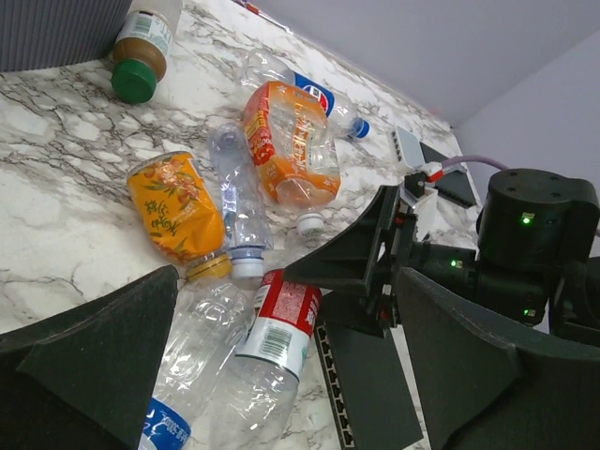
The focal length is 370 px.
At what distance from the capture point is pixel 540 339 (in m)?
0.08

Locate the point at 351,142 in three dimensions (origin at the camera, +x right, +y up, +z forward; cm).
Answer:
(8.1, 14.6, 62.2)

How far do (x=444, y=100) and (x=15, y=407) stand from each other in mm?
995

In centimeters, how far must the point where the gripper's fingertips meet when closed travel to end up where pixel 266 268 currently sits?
25.5

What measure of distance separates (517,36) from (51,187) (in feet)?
2.90

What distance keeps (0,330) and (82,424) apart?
222 millimetres

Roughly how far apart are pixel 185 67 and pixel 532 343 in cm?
48.8

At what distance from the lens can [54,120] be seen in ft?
1.08

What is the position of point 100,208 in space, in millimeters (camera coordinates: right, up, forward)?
(-178, 18, 320)

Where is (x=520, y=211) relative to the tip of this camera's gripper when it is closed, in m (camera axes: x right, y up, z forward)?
(0.156, 0.031, 0.101)

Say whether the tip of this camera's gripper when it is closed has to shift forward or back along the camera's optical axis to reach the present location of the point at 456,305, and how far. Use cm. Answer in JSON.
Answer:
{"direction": "back", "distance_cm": 4.7}

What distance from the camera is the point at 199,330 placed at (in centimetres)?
31.2

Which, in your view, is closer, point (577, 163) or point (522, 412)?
point (522, 412)

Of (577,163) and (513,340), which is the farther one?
(577,163)

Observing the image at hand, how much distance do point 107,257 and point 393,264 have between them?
9.53 inches

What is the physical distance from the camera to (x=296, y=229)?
417mm

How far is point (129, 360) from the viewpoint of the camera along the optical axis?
0.355ft

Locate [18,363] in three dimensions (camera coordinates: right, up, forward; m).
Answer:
(-0.052, -0.024, 0.066)

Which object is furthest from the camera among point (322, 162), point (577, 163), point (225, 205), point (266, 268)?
point (577, 163)

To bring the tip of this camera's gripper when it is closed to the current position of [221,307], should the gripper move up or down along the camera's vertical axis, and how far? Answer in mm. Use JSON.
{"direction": "down", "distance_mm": 48}

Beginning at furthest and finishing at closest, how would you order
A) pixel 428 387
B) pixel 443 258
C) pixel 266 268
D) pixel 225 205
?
pixel 266 268
pixel 225 205
pixel 443 258
pixel 428 387

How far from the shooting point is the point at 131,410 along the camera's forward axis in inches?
4.31

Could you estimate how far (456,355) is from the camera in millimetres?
93

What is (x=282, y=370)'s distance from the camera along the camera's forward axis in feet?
0.95

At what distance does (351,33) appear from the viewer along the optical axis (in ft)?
2.33

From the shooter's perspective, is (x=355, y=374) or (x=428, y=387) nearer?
(x=428, y=387)

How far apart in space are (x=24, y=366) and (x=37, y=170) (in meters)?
0.30
